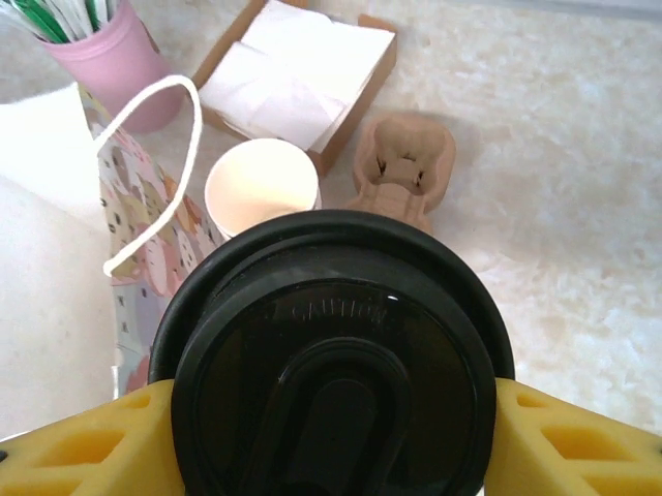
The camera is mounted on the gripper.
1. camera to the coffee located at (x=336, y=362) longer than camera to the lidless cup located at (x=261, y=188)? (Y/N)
N
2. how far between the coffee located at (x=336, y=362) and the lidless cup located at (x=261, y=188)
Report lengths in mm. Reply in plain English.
The distance separating the coffee located at (x=336, y=362) and the lidless cup located at (x=261, y=188) is roughly 299 mm.
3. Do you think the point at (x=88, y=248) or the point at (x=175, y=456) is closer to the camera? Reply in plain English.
Of the point at (x=88, y=248) and the point at (x=175, y=456), the camera is closer to the point at (x=175, y=456).
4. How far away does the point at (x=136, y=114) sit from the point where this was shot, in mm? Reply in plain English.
From where the picture was taken, the point at (x=136, y=114) is about 538 mm away.
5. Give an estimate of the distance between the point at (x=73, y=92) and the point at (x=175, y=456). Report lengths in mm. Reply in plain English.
Measured point to point, the point at (x=73, y=92) and the point at (x=175, y=456) are 261 mm apart.
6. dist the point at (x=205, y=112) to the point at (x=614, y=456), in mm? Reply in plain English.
The actual distance between the point at (x=205, y=112) and the point at (x=614, y=456) is close to 547 mm.
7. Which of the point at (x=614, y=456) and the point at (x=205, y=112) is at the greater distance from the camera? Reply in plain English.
In this photo, of the point at (x=614, y=456) and the point at (x=205, y=112), the more distant one is the point at (x=205, y=112).
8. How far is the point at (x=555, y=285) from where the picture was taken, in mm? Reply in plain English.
The point at (x=555, y=285) has a depth from the camera of 456 mm.
